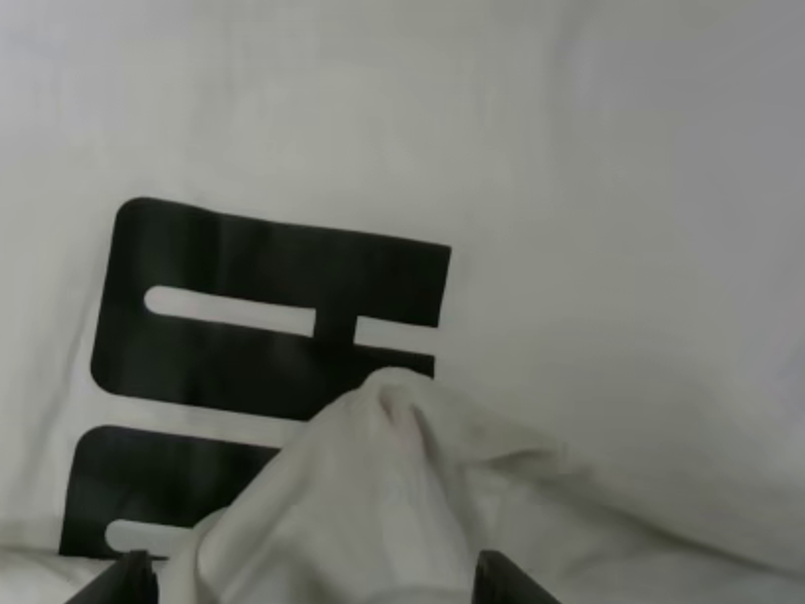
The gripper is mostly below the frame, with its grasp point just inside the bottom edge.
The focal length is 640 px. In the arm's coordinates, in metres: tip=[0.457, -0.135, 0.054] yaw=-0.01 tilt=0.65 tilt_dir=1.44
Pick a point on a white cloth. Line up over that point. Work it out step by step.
White cloth: pixel (316, 581)
Spot straight below the gripper: (293, 546)
Gap right in the picture ≈ 0.005 m
Gap up in the picture ≈ -0.007 m
Picture right, in the arm's axes = (cos(yaw), sin(yaw)) = (cos(-0.01), sin(-0.01)) = (1.000, -0.010)
Picture up, in the arm's axes = (-sin(yaw), cos(yaw)) = (0.010, 1.000)
Move = gap right × picture right + gap up × picture up = 0.005 × (1.000, -0.010) + (-0.007) × (0.010, 1.000) = (0.005, -0.007) m
Goal = tip + move = (0.457, -0.135) + (0.005, -0.007) = (0.462, -0.142) m
Distance to move = √(0.005² + (-0.007)²) = 0.009 m
Lined up already (within 0.02 m)? 0.009 < 0.02, so yes
